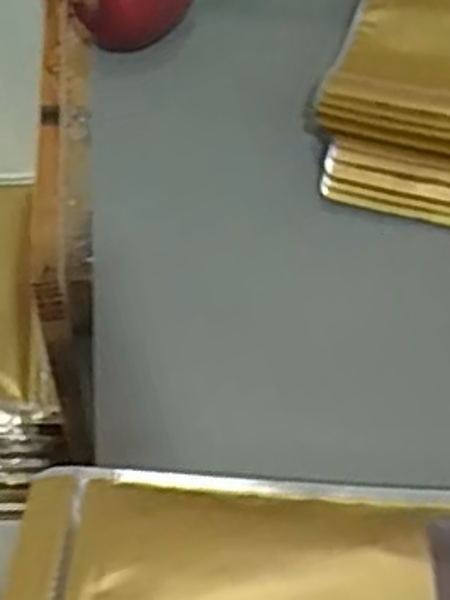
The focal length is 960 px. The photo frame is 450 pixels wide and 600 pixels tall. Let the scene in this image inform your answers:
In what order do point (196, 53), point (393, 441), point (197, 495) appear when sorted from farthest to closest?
1. point (196, 53)
2. point (393, 441)
3. point (197, 495)

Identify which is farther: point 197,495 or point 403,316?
point 403,316

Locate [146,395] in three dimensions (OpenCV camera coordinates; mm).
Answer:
(-40, 47, 492)

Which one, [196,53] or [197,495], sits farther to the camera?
[196,53]

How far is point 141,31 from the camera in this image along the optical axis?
24.04 inches

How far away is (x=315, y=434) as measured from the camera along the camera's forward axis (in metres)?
0.494

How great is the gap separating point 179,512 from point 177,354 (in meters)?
0.119

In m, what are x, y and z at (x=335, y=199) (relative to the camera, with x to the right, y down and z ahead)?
(0.059, -0.054, 0.518)

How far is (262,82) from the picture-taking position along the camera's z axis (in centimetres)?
58.4

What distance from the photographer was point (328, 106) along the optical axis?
0.534 metres

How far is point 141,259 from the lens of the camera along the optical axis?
1.695ft

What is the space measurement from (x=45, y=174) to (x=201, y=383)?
159mm

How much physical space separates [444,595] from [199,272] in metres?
0.209

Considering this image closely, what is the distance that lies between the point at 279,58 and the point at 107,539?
0.338 m

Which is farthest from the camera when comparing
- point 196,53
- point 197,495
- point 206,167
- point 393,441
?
point 196,53

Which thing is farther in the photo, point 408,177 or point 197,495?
point 408,177

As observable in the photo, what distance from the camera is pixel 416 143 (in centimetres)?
51.6

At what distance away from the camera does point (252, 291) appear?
1.680 ft

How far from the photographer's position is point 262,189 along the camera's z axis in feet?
1.759

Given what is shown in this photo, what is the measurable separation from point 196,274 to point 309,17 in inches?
8.59

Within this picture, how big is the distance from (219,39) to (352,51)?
0.092m

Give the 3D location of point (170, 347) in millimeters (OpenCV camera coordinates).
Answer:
(-28, 24, 500)

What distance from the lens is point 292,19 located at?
62.5 centimetres
